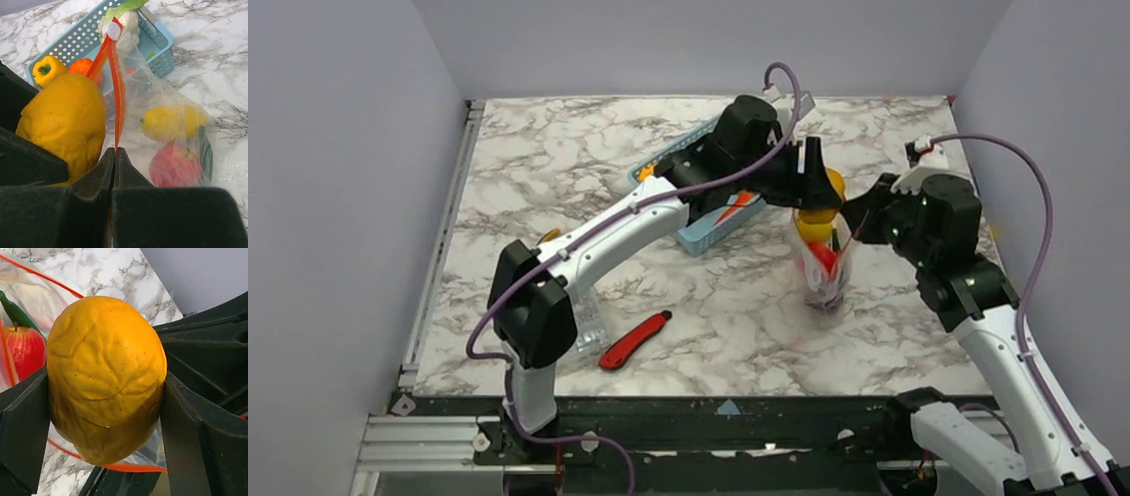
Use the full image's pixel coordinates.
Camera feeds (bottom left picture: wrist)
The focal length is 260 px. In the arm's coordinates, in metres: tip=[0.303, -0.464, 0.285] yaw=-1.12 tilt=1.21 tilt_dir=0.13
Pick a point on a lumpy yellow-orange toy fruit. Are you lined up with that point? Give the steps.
Lumpy yellow-orange toy fruit: at (104, 376)
Spot straight below the gripper: (104, 376)
Error right in the image: about -0.023 m
Error up in the image: about -0.003 m
Image right, in the arm's axes = (cos(yaw), sin(yaw)) = (cos(-1.12), sin(-1.12)) = (0.436, -0.900)
Image up, in the arm's axes = (-sin(yaw), cos(yaw)) = (0.900, 0.436)
Move = error right * image right + error up * image up = -0.023 * (0.436, -0.900) + (-0.003) * (0.900, 0.436) = (-0.013, 0.019) m
Goal = tip + move = (0.303, -0.464) + (-0.013, 0.019) = (0.290, -0.445) m
Distance to move = sqrt((-0.013)^2 + 0.019^2) = 0.023 m
Lined up (within 0.02 m)? 0.023 >= 0.02, so no
